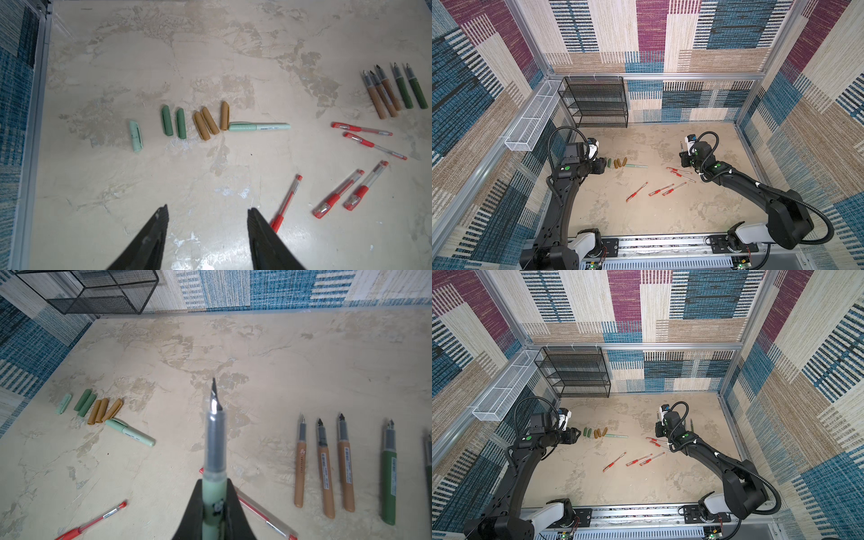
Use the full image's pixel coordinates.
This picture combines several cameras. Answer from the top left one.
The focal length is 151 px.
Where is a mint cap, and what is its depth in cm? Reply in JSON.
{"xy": [136, 136], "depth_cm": 28.4}
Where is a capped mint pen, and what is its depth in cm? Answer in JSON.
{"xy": [259, 127], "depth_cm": 31.5}
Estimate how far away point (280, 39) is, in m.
0.392
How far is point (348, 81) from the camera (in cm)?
38.4
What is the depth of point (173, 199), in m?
0.274
